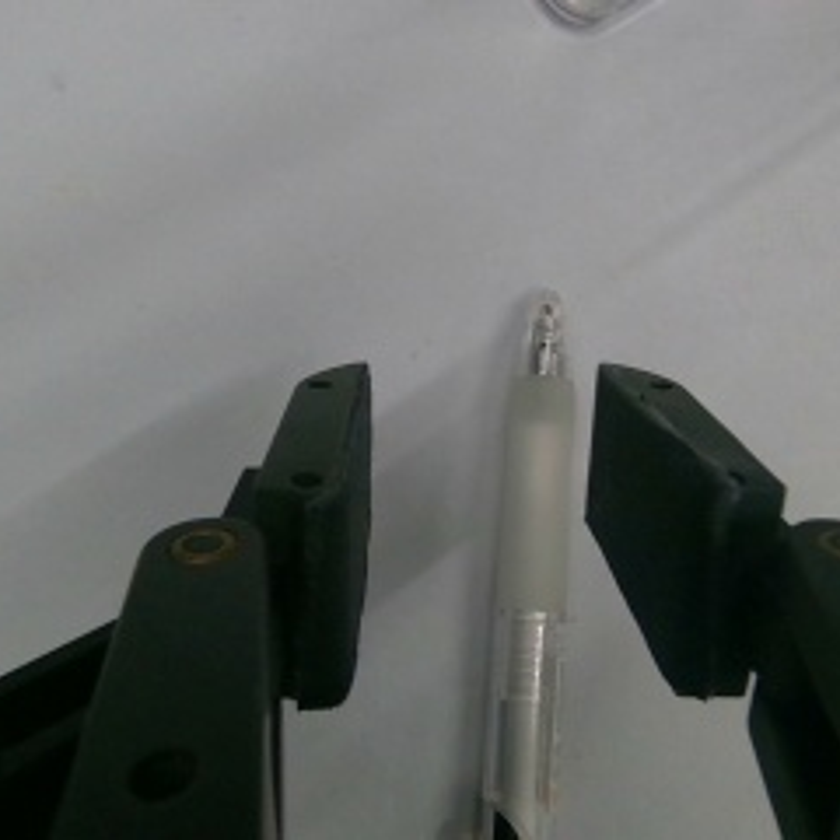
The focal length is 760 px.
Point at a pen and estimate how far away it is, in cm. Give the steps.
Location: (540, 404)
Edges: (499, 565), (565, 569)
Apparent size = sqrt((565 - 499)^2 + (569 - 565)^2) = 66 px
Real size: about 1.2 cm
Distance from the camera = focal length * real size / apparent size = 760 * 1.2 / 66 = 13.8 cm
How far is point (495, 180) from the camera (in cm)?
14.4
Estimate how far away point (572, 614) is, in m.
0.14
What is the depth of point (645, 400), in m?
0.09
